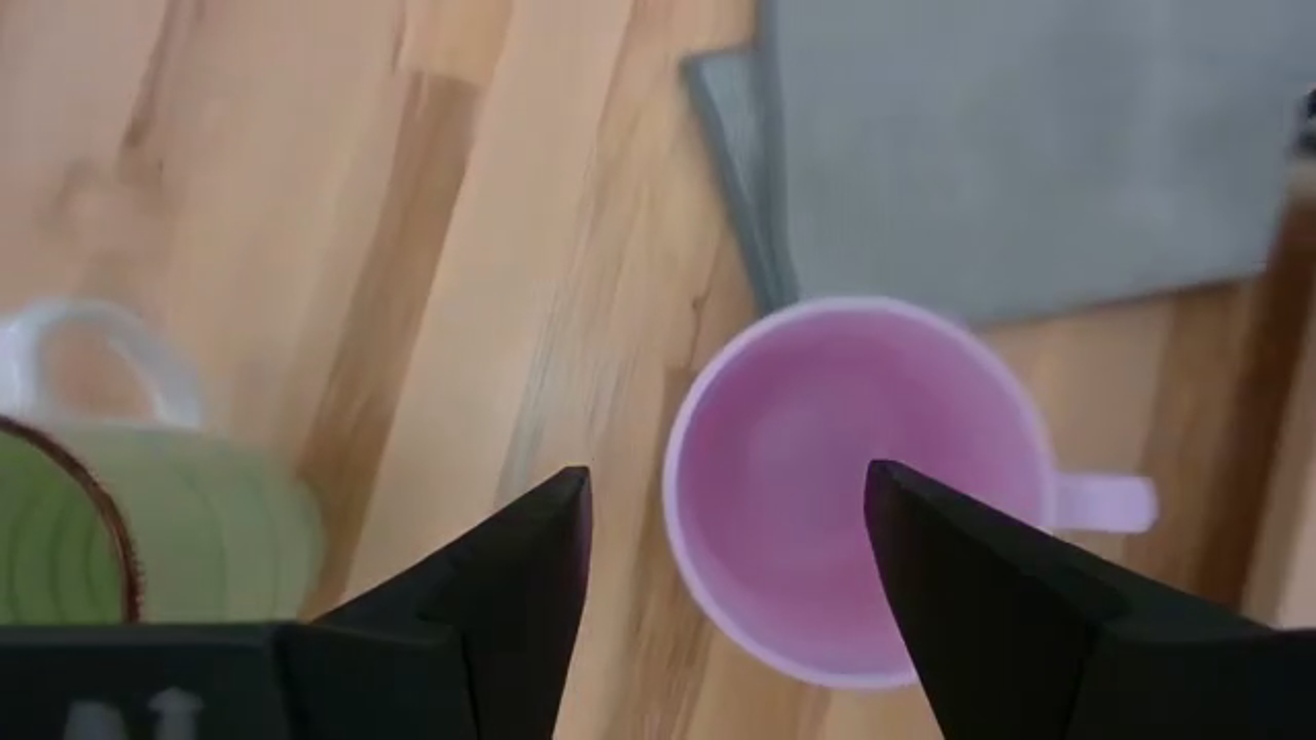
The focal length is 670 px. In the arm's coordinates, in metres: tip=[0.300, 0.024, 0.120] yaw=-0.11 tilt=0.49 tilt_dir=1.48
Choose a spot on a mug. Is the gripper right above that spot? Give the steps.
Mug: pixel (161, 531)
Going straight down, the gripper lands at: (700, 479)
Gap right in the image ≈ -0.122 m
Gap up in the image ≈ -0.008 m
Image right, in the arm's axes = (cos(yaw), sin(yaw)) = (cos(-0.11), sin(-0.11)) = (0.994, -0.110)
Image up, in the arm's axes = (-sin(yaw), cos(yaw)) = (0.110, 0.994)
Move = gap right × image right + gap up × image up = -0.122 × (0.994, -0.110) + (-0.008) × (0.110, 0.994) = (-0.122, 0.005) m
New position = tip + move = (0.300, 0.024) + (-0.122, 0.005) = (0.178, 0.029) m
Length of the move = √((-0.122)² + 0.005²) = 0.122 m
Lined up (within 0.02 m)? 0.122 ≥ 0.02, so no
